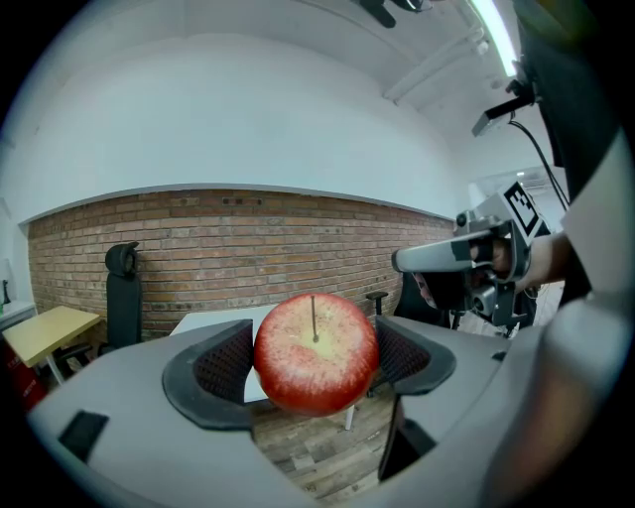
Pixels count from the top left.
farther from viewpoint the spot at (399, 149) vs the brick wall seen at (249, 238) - The spot at (399, 149).
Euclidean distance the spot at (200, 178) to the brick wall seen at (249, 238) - 40 cm.
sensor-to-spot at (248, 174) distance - 65 cm.
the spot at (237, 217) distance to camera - 76 cm.
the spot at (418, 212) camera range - 151 cm.
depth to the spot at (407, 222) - 141 cm.
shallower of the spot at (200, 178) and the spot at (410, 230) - The spot at (200, 178).
